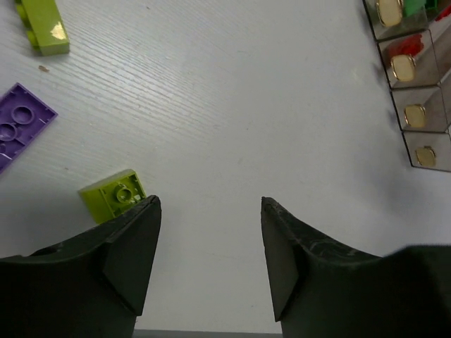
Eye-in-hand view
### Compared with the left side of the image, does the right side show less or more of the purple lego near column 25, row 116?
less

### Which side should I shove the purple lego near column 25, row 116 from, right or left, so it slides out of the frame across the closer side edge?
right

